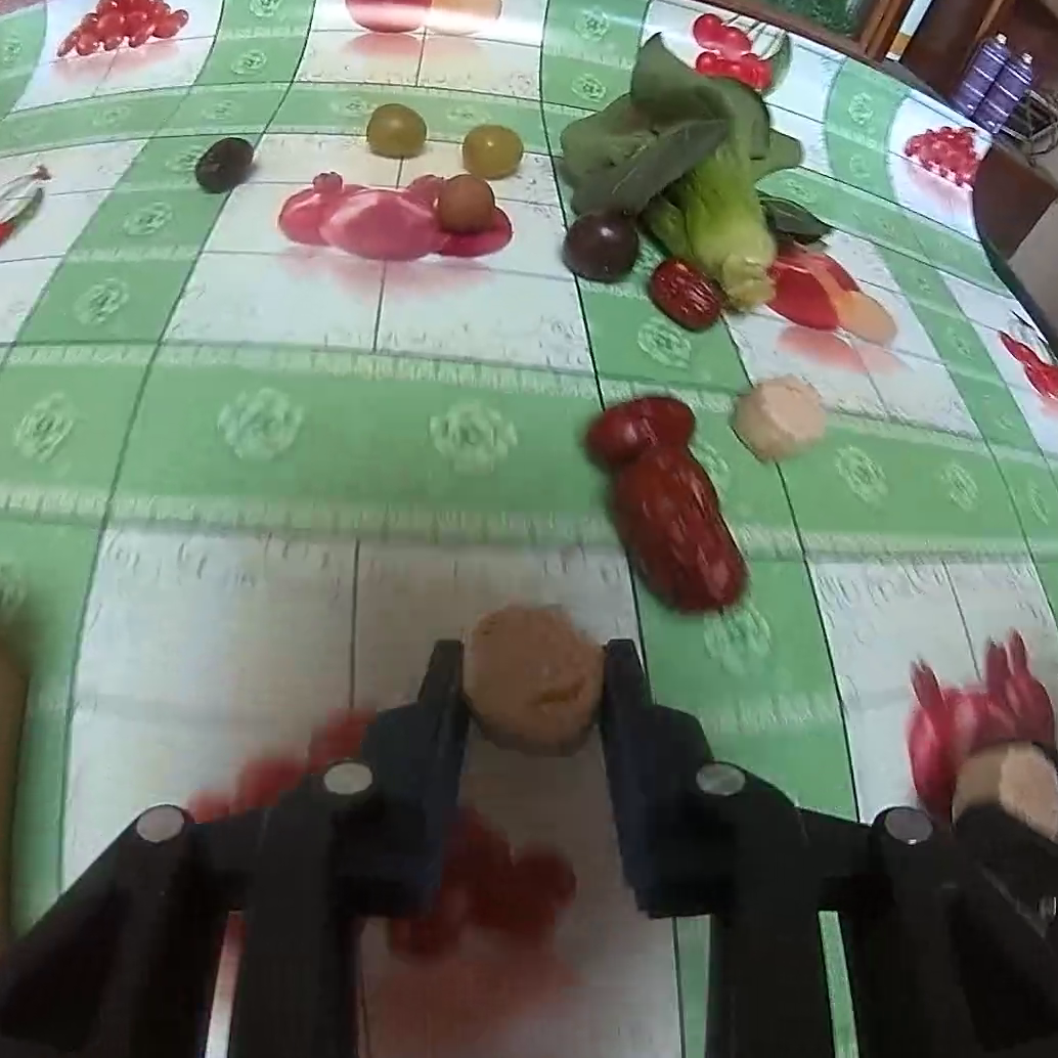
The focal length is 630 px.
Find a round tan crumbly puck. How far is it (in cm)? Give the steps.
Pixel: (536, 685)
Edges: (530, 753), (535, 606)
Size in the image = sqrt((535 - 530)^2 + (753 - 606)^2) = 147 px
Actual size: about 2.5 cm
Depth = focal length * actual size / size in the image = 630 * 2.5 / 147 = 10.7 cm
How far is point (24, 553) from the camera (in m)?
0.121
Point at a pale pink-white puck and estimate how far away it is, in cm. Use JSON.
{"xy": [779, 419], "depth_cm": 17.7}
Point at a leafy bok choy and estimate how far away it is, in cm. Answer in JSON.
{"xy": [695, 181], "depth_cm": 20.8}
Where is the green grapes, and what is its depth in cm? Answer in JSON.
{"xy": [398, 130], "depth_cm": 22.4}
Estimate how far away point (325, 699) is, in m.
0.125
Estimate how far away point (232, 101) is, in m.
0.245
